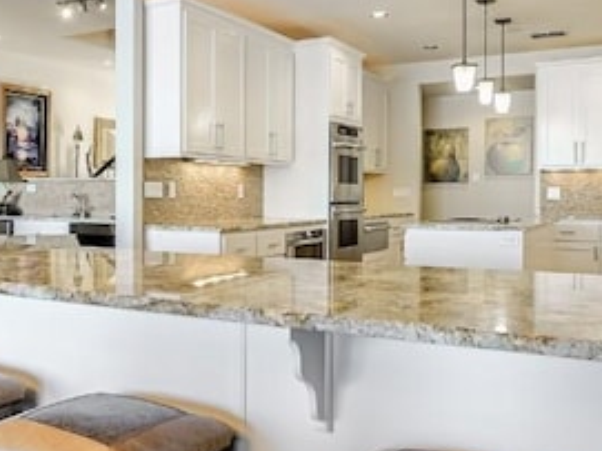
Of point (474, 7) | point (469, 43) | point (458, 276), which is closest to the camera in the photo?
point (458, 276)

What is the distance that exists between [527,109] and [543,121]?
1.24 m

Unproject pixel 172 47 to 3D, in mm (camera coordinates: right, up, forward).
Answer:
(-798, 1093, 4294)

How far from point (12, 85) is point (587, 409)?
7676 mm

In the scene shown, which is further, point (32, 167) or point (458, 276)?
point (32, 167)

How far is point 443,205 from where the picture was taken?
26.9 ft

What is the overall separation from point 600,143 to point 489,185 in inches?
64.0

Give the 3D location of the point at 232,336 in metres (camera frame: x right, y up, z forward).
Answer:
(-0.17, -0.27, 1.73)

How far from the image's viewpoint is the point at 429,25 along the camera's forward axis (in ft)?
19.4

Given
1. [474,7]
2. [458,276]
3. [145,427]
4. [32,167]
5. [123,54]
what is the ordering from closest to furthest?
1. [145,427]
2. [458,276]
3. [123,54]
4. [474,7]
5. [32,167]

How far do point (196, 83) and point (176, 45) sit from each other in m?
0.28

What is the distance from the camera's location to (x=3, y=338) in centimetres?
205

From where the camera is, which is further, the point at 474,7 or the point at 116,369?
the point at 474,7

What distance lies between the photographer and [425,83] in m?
7.73

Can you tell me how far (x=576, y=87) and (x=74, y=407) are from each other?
602cm

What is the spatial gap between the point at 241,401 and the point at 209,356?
0.42ft

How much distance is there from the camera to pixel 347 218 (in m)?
6.15

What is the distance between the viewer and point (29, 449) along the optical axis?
139 cm

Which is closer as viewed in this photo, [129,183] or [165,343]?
[165,343]

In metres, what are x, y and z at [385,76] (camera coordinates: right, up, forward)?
(0.88, 1.61, 7.81)

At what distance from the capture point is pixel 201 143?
4564 mm

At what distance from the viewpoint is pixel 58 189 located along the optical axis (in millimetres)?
5762

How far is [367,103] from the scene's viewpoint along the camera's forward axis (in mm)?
7258
